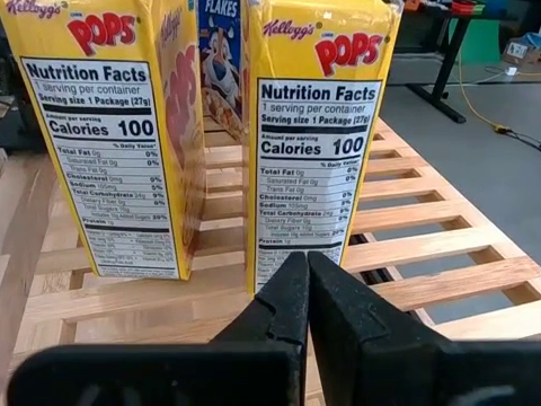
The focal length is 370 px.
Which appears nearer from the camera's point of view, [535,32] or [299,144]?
[299,144]

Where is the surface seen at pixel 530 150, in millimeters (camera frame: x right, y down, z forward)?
(1874, -378, 2587)

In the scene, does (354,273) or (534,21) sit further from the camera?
(534,21)

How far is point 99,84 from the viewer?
0.111 m

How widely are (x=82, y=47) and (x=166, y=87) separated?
1.00 inches

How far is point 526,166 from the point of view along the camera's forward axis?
7.894ft

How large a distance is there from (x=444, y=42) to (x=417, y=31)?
1.055ft

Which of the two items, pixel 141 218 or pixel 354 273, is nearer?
pixel 141 218

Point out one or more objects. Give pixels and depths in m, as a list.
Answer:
- yellow boxes (315, 146): 0.117 m

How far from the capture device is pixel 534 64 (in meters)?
4.103

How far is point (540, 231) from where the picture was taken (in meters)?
1.873

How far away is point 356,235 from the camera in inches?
8.62

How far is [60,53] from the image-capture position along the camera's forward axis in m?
0.105

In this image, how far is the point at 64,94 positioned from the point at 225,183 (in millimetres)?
131

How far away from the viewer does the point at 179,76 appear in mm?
138

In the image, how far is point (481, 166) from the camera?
7.744 feet

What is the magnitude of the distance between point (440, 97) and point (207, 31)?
129.93 inches

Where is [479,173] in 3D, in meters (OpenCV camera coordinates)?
(1.328, -0.189, 2.292)
